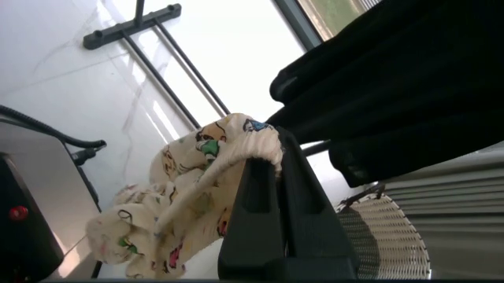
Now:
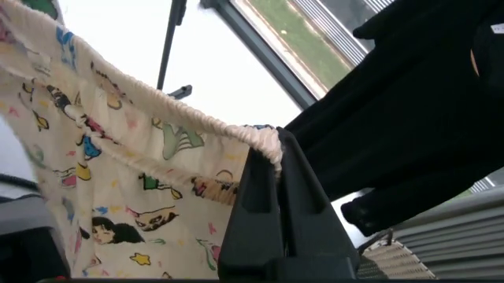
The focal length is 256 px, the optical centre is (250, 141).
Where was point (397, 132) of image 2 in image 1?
[415, 78]
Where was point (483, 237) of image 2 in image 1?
[470, 196]
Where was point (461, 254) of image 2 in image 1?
[443, 210]
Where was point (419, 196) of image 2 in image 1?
[425, 153]
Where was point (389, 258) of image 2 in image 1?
[374, 210]
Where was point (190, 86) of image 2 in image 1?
[178, 6]
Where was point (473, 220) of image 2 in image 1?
[464, 180]
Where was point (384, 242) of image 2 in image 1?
[374, 196]
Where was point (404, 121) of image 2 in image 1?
[426, 65]
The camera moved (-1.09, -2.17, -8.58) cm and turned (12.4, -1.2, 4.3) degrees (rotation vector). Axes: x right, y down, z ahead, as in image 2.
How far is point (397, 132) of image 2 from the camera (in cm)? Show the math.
Match in image 1: (415, 78)
Lens distortion: small
Without the rotation = (415, 78) rotated by (-12.4, 1.2, -4.3) degrees = (414, 122)
Disparity in x = 414 − 397 = 17 px
Pixels from centre = 414 − 250 = 164 px
Depth = (focal length × move right − pixels from centre × move ahead) ÷ disparity = (256 × (-1.09) − 164 × (-8.58)) ÷ 17 = (-279.04 − (-1407.12)) ÷ 17 = 1128.08 ÷ 17 = 66.4 cm
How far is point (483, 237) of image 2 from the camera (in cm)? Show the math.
Match in image 1: (470, 196)
Lens distortion: too large to triangulate
Depth ≈ 105.9 cm
